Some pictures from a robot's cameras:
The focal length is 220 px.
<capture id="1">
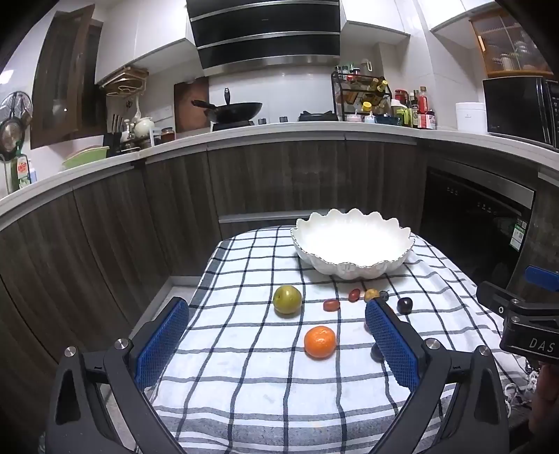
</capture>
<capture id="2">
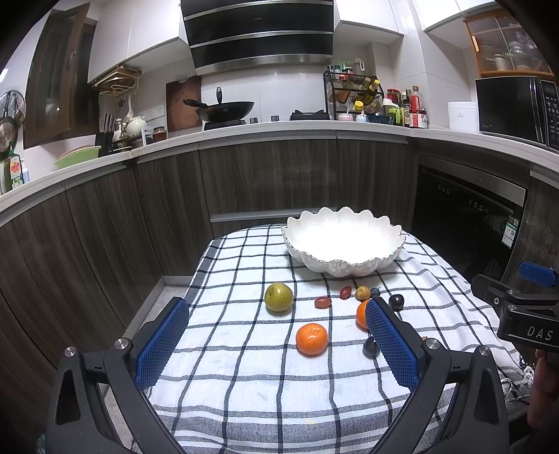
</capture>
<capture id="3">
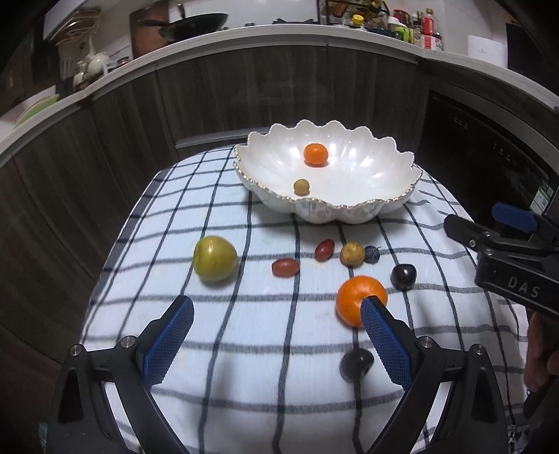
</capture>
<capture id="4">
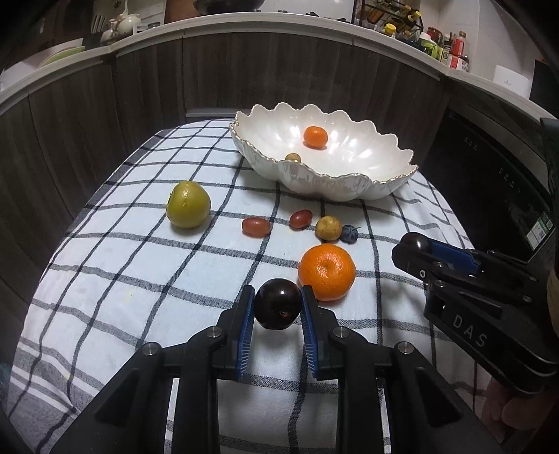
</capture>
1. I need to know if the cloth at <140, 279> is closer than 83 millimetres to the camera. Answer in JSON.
{"estimate": false}
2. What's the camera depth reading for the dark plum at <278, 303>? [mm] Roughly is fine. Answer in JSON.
{"estimate_mm": 103}
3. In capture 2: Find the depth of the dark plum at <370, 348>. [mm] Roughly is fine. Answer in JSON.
{"estimate_mm": 237}
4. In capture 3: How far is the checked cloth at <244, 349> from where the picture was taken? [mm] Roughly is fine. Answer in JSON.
{"estimate_mm": 171}
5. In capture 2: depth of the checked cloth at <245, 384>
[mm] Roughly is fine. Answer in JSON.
{"estimate_mm": 222}
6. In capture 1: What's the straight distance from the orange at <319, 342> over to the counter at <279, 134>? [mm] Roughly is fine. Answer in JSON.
{"estimate_mm": 785}
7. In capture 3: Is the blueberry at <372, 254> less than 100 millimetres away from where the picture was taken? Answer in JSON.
{"estimate": false}
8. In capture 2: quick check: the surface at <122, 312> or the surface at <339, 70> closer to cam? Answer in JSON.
{"estimate": "surface at <122, 312>"}
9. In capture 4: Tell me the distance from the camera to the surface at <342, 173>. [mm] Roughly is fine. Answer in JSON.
{"estimate_mm": 314}
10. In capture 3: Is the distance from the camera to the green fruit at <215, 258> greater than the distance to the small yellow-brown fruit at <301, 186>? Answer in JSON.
{"estimate": false}
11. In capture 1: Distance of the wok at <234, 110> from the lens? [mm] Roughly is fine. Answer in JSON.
{"estimate_mm": 918}
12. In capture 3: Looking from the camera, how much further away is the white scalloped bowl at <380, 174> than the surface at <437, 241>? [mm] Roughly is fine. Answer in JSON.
{"estimate_mm": 93}
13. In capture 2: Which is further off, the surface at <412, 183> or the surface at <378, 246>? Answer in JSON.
{"estimate": "surface at <412, 183>"}
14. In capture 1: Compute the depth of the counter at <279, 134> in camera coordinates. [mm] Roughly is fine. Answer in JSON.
{"estimate_mm": 803}
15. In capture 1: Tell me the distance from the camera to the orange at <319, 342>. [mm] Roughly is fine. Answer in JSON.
{"estimate_mm": 248}
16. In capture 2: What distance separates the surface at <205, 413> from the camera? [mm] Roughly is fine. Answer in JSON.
{"estimate_mm": 179}
